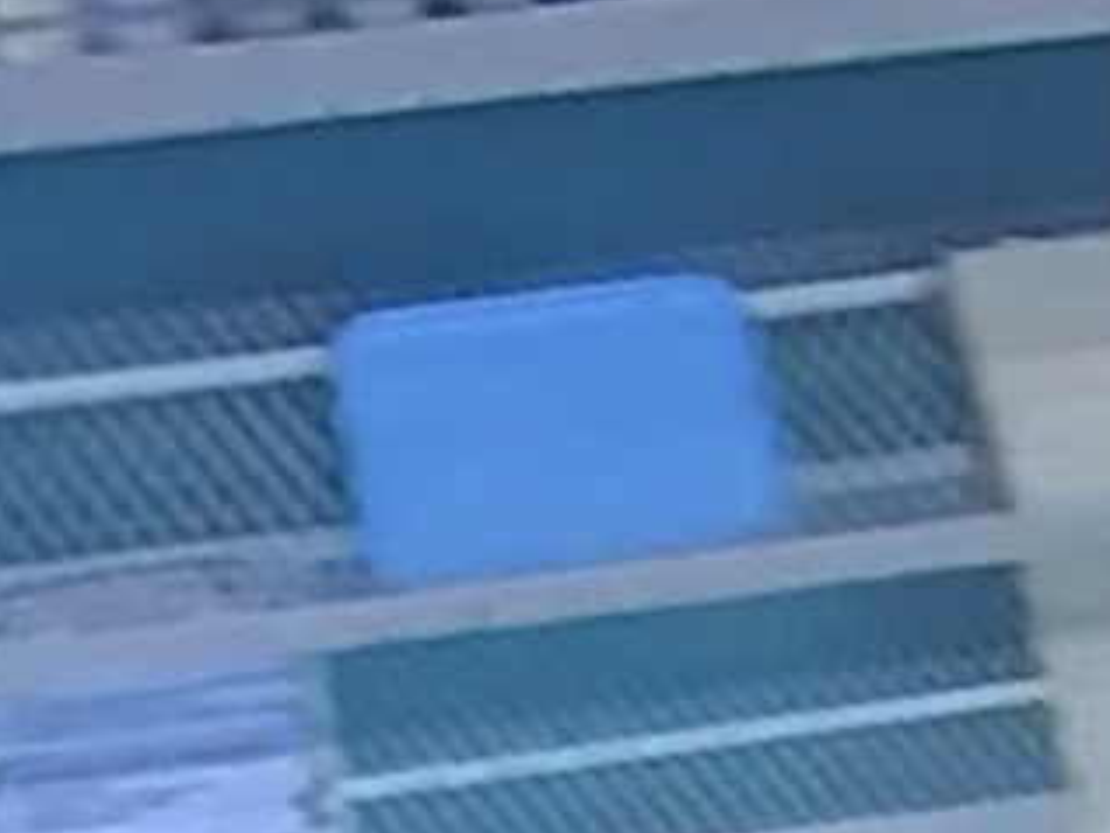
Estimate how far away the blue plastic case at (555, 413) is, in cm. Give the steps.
Endpoints: (340, 456), (769, 402)
Real size ≈ 21.3 cm
Size in the image = √((769 - 340)² + (456 - 402)²) = 432 px
Focal length ≈ 2640 px
Distance from the camera = focal length · real size / size in the image = 2640 · 21.3 / 432 = 130.2 cm
